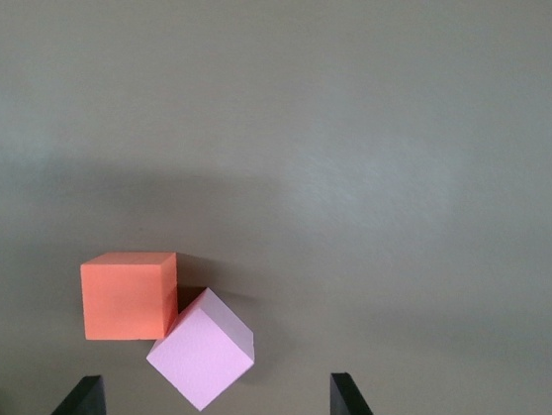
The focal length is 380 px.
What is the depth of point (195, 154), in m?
0.335
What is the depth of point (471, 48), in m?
0.314
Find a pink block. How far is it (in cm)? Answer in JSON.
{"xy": [207, 351], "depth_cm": 29.0}
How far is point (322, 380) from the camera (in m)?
0.356
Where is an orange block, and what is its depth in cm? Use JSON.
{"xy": [130, 287], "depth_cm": 28.9}
